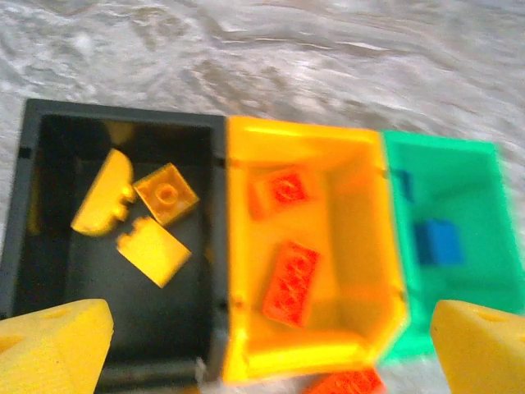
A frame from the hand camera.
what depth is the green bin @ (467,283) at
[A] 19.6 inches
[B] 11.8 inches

B

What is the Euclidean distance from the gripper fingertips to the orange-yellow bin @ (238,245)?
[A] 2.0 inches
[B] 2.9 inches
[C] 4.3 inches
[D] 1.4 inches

C

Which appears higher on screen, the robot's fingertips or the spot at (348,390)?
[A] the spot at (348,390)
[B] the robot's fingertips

B

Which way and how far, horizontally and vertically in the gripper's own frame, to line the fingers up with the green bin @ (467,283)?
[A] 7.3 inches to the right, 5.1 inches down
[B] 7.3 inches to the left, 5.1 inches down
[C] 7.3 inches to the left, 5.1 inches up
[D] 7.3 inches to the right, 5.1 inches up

A

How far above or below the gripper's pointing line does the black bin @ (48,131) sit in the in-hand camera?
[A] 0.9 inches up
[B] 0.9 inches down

A

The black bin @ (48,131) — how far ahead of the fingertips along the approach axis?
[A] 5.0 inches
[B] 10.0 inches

A

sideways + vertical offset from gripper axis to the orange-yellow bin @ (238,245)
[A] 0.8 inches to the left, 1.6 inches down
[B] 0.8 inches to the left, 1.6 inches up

A

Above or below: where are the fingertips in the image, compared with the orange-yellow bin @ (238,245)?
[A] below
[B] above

A

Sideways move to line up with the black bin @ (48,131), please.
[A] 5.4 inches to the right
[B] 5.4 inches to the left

B

